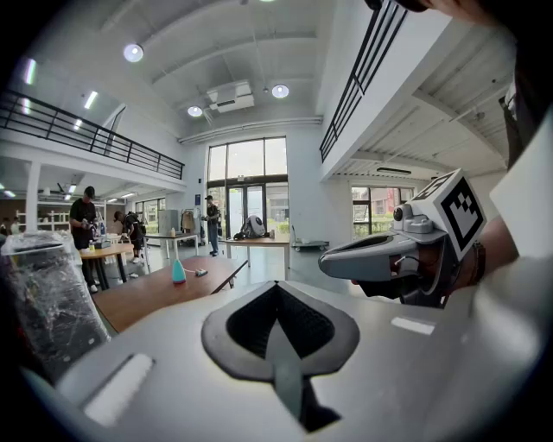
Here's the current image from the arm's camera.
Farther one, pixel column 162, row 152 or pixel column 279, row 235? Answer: Of the two, pixel column 162, row 152 and pixel column 279, row 235, the farther is pixel column 162, row 152.
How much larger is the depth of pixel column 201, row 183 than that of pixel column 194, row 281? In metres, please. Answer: Along the depth axis, pixel column 201, row 183 lies beyond pixel column 194, row 281 by 4.08 m.
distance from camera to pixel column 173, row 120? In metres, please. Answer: Relative to the camera, pixel column 173, row 120 sits at a depth of 3.59 m.
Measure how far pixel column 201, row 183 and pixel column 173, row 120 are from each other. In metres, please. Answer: The distance separating pixel column 201, row 183 and pixel column 173, row 120 is roughly 2.90 m.
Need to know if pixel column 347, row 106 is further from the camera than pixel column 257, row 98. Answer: Nope
